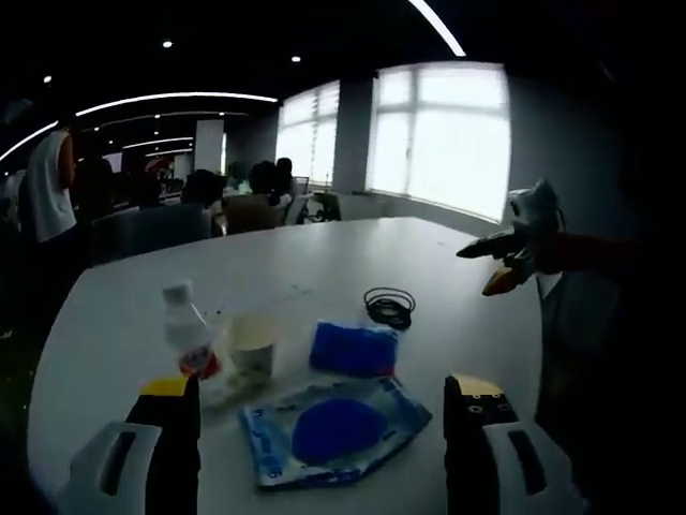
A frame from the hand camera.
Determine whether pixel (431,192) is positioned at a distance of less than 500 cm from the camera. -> Yes
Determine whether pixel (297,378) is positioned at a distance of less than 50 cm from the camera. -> Yes
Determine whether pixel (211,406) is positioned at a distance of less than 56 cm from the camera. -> Yes
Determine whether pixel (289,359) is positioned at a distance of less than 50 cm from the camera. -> Yes
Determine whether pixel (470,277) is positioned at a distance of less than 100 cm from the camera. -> Yes
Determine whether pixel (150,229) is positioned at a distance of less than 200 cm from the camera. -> Yes
